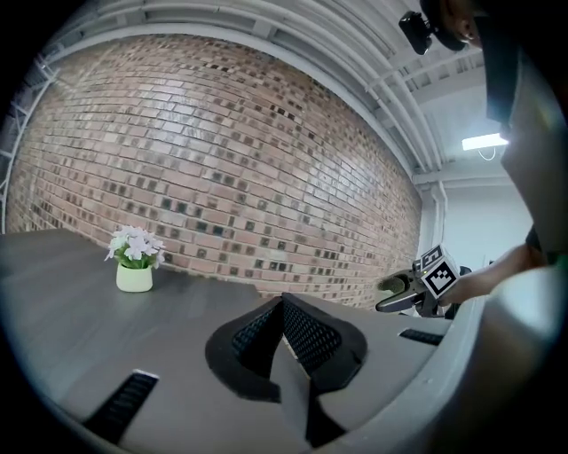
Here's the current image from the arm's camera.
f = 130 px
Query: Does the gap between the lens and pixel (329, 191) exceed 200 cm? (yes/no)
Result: No.
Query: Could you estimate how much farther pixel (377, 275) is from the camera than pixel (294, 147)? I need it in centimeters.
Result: 47.4
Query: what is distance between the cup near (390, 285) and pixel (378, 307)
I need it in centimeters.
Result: 9.4
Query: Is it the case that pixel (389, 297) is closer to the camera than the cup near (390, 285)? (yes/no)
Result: Yes.
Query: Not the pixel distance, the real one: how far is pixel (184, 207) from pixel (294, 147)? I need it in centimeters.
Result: 66.6
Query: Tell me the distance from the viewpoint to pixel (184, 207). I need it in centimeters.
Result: 51.5
